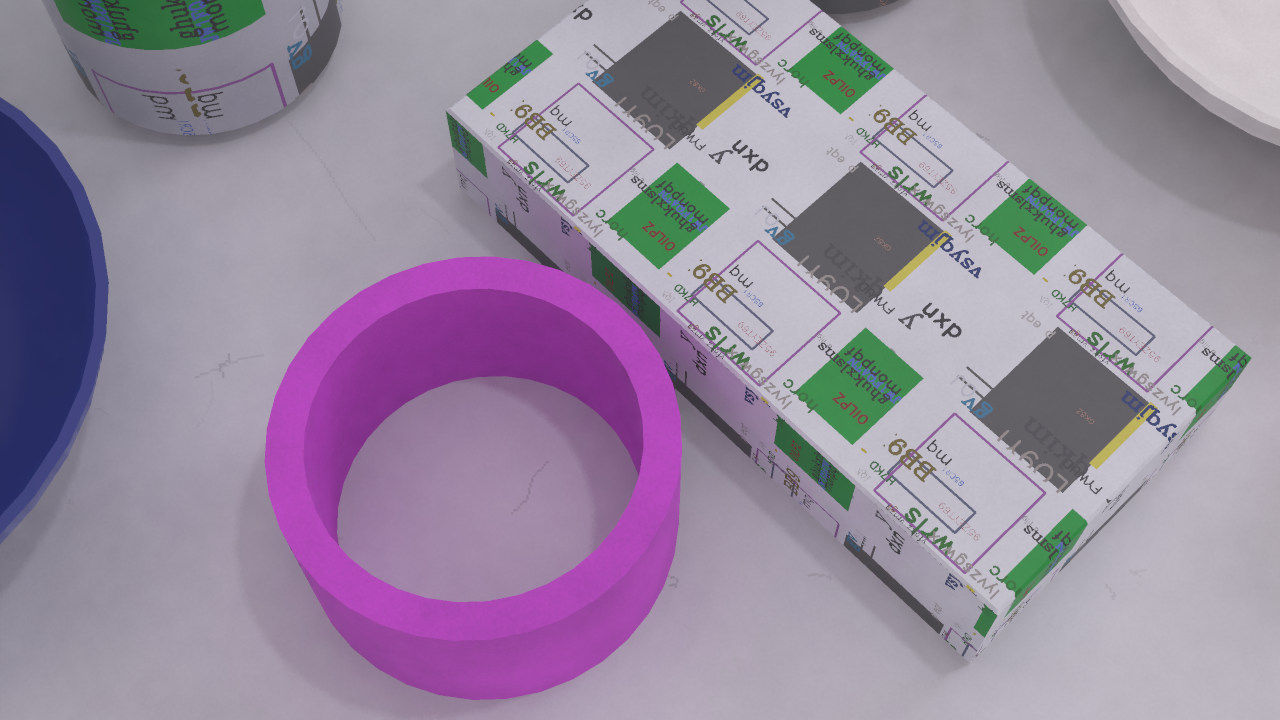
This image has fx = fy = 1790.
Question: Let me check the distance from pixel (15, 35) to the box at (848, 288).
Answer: 25.1 cm.

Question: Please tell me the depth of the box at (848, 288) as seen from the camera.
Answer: 42.7 cm.

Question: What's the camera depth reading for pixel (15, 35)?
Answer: 50.7 cm.

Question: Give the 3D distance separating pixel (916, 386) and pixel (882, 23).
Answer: 13.7 cm.

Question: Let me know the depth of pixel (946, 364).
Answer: 41.8 cm.

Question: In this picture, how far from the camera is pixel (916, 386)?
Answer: 41.5 cm.

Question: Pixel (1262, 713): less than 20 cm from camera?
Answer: No.

